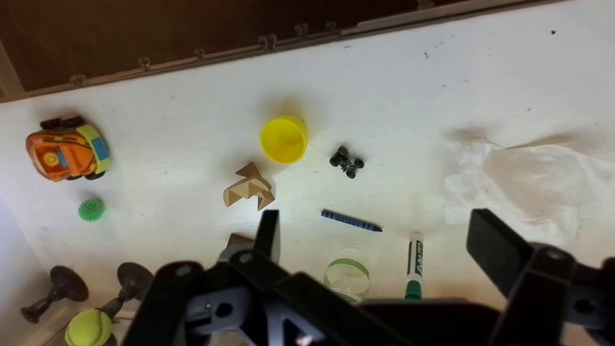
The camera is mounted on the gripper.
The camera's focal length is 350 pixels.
Q: Can I get the width of the yellow cup located at 283,139 in cm? A rough figure will do.
A: 6
Q: Of the two, the blue crayon located at 351,220 and the upright green-capped marker located at 414,261, which is closest to the camera?
A: upright green-capped marker
Q: In this picture, how far from the camera is the yellow cup located at 283,139 in cm? A rough figure will do.
A: 44
Q: Estimate depth: the tan angular block located at 248,189. Report lengths in cm. A rough figure will do.
A: 46
